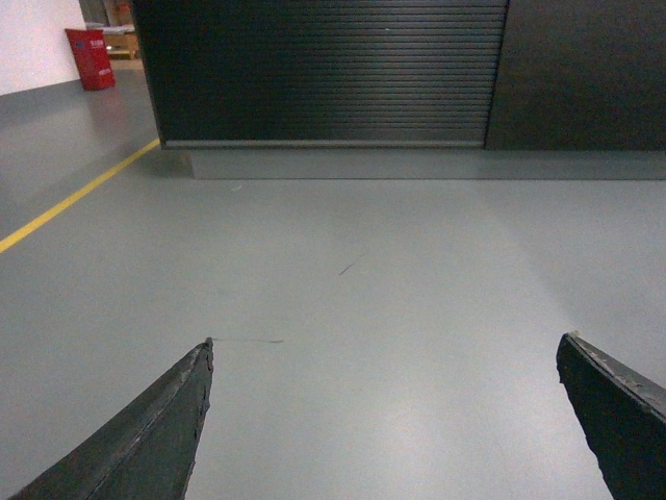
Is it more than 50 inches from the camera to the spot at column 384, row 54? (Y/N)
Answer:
Y
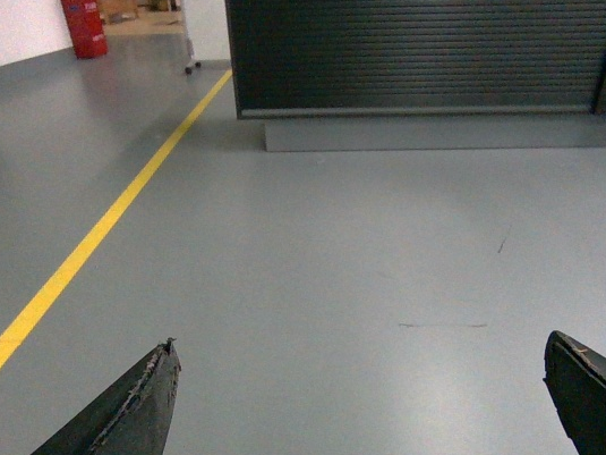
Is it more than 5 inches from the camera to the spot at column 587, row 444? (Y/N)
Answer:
N
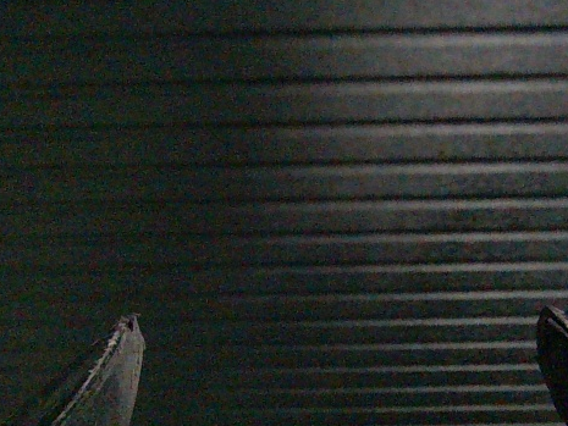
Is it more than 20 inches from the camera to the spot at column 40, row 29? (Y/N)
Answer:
N
